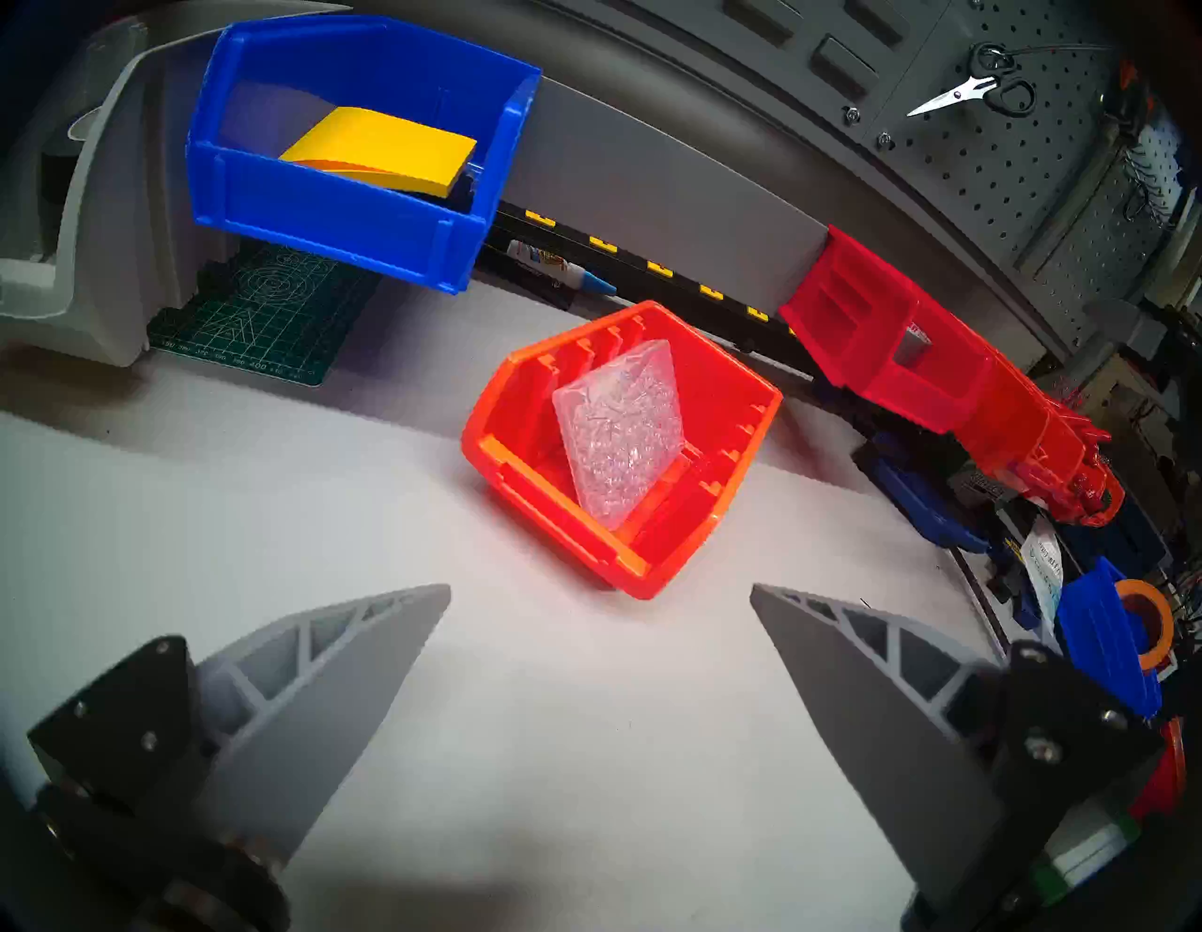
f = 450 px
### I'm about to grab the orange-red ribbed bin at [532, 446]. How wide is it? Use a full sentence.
The real width of the orange-red ribbed bin at [532, 446] is roughly 10.4 centimetres.

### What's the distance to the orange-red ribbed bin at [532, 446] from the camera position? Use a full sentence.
In this image, the depth of the orange-red ribbed bin at [532, 446] is roughly 23.0 centimetres.

